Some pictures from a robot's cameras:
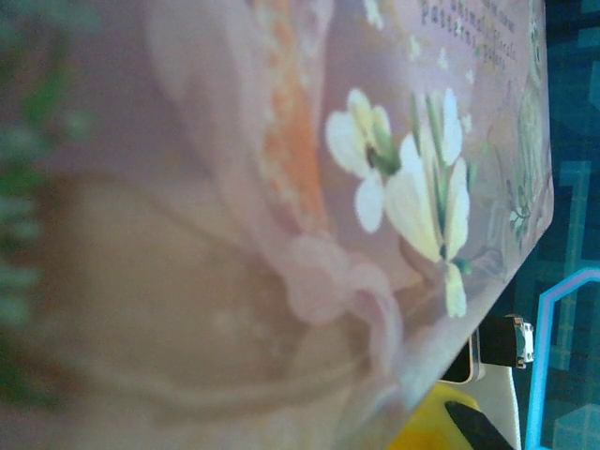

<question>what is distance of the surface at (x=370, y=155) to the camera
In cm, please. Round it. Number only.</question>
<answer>6</answer>
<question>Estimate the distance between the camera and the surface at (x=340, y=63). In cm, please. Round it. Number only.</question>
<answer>6</answer>
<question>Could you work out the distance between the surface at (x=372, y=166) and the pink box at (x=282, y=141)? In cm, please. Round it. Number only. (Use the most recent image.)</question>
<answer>2</answer>
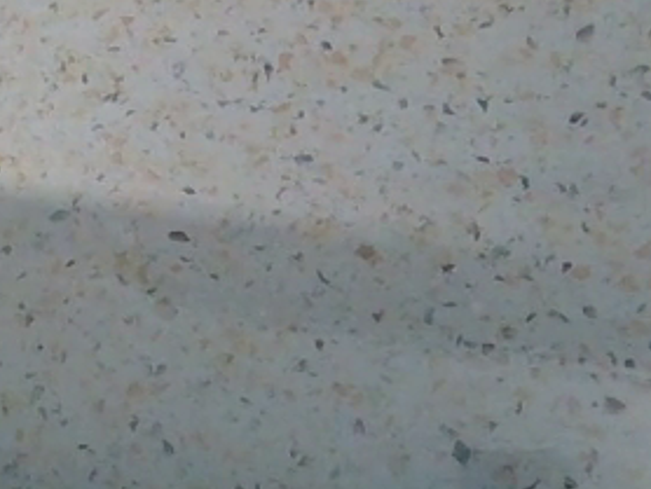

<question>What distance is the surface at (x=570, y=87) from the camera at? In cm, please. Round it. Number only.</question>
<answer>19</answer>
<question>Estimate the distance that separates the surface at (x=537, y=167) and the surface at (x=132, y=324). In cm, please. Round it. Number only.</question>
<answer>9</answer>
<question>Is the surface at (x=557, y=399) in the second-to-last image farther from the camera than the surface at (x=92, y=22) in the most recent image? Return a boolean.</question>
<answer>true</answer>
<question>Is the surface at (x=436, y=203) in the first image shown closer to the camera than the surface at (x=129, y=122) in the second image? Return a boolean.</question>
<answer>true</answer>
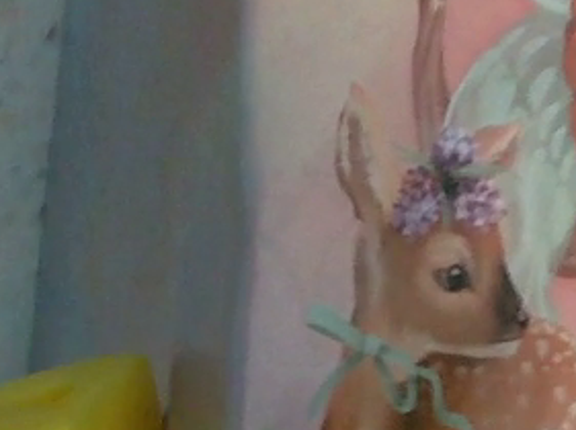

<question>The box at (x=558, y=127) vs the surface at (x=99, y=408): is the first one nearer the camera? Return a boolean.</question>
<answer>false</answer>
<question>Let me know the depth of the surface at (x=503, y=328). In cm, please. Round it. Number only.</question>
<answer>10</answer>
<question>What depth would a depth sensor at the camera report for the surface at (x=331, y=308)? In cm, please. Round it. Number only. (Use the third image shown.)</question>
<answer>8</answer>
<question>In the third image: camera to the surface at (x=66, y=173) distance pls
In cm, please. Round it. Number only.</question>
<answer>14</answer>
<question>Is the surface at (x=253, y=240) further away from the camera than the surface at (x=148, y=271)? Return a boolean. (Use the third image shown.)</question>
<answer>false</answer>
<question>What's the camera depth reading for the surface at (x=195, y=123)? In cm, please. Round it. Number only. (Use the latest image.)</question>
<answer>9</answer>
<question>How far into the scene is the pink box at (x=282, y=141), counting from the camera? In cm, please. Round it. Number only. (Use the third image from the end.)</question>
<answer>5</answer>
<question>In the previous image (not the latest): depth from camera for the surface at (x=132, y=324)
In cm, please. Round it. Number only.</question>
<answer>19</answer>
